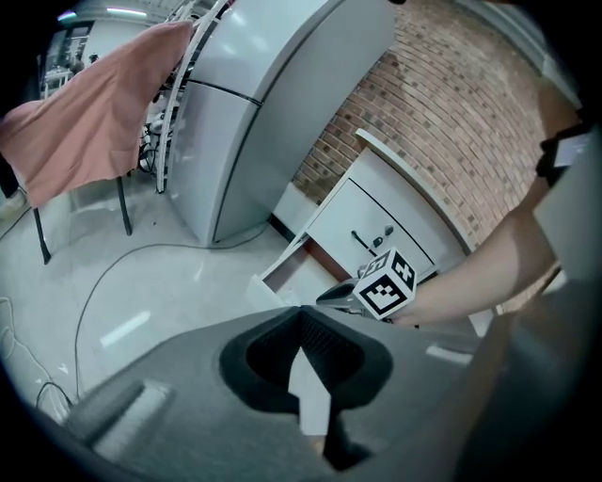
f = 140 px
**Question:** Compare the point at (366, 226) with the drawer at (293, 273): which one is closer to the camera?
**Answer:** The point at (366, 226).

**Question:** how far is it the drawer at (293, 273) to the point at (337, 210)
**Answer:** 27.5 cm.

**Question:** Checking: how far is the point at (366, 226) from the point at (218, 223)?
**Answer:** 62.8 cm.

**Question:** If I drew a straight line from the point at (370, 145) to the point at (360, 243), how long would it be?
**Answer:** 22.5 cm.

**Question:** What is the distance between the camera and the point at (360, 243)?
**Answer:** 34.2 cm.

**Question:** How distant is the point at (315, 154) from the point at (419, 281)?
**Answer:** 88.4 cm.

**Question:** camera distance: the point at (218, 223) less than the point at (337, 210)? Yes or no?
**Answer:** No.

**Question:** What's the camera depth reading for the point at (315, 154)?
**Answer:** 84.3 cm.

